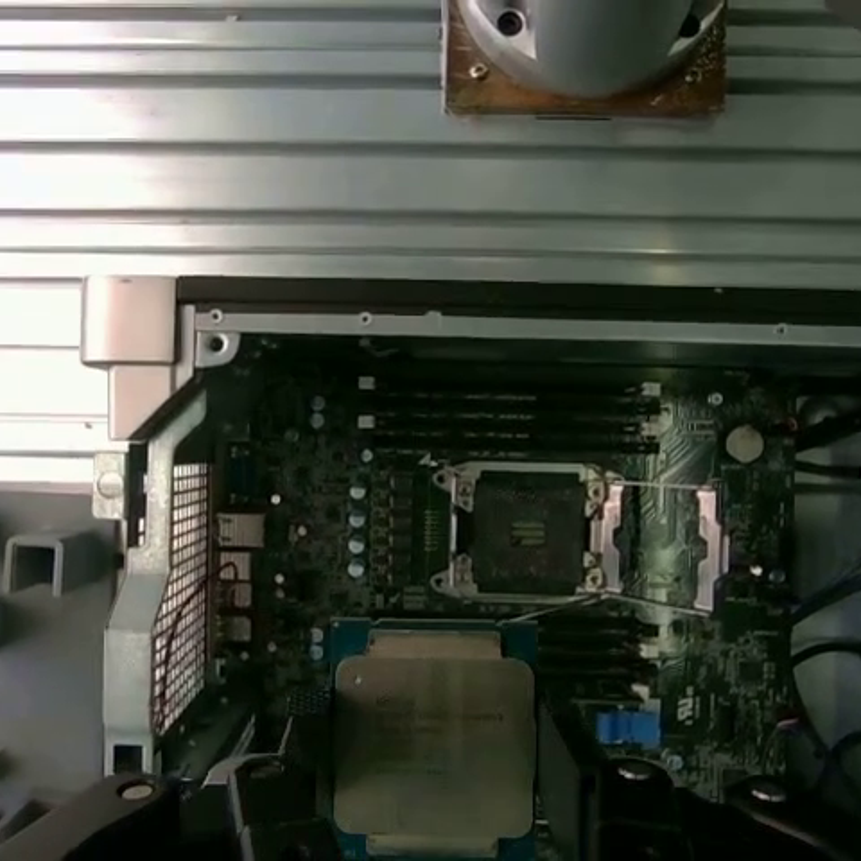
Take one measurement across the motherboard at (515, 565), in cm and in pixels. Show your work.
Real span ~ 30.0 cm
Opposite edges: (221, 539), (787, 590)
Span in pixels = sqrt((787 - 221)**2 + (590 - 539)**2) = 568 px
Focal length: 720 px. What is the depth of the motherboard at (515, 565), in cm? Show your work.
Distance = focal length * real span / span in pixels = 720 * 30.0 / 568 = 38.0 cm
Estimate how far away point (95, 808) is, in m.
0.096
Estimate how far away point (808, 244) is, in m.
0.404
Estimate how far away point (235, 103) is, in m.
0.412
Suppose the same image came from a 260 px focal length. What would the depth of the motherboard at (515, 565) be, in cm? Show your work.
Distance = focal length * real span / span in pixels = 260 * 30.0 / 568 = 13.7 cm
